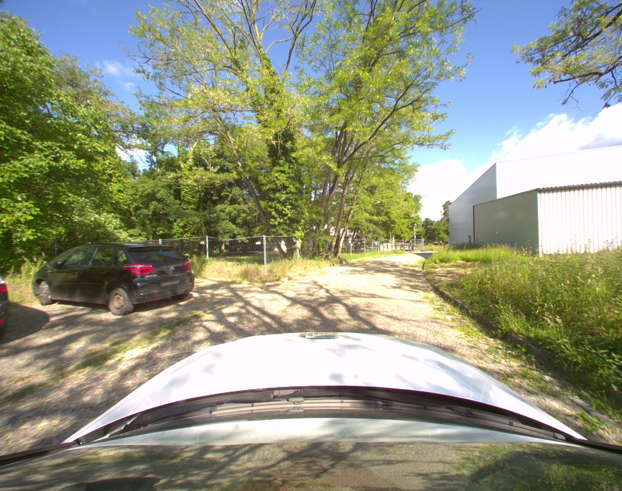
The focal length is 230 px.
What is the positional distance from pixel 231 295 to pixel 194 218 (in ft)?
81.3

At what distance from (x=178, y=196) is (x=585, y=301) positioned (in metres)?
39.3

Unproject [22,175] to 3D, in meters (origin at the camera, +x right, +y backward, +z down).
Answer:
(-10.51, -8.35, -2.44)

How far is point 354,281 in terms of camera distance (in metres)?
9.46

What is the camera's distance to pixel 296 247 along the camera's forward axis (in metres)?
15.2

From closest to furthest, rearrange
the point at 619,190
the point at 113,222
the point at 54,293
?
the point at 54,293 < the point at 619,190 < the point at 113,222

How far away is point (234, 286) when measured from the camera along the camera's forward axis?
906 cm

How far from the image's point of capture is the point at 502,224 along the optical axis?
62.9 ft

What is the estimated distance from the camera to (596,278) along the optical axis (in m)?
3.65

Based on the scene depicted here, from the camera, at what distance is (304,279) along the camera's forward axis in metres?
10.5

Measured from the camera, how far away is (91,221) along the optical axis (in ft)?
57.8

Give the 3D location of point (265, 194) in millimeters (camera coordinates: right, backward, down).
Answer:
(-2895, -13422, -2827)

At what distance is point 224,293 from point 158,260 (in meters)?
2.62

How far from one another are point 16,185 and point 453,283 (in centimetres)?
1575

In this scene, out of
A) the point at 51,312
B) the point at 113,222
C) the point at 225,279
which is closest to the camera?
the point at 51,312

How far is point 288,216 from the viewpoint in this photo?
13096 mm

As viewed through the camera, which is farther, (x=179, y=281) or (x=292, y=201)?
(x=292, y=201)

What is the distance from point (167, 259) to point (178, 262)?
1.29 feet

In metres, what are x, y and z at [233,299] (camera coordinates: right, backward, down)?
(-2.43, -6.92, 1.62)

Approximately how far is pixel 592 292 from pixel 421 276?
8.04 metres

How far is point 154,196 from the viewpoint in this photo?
25583 mm

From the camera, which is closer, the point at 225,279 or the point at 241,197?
the point at 225,279

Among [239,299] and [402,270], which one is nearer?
[239,299]
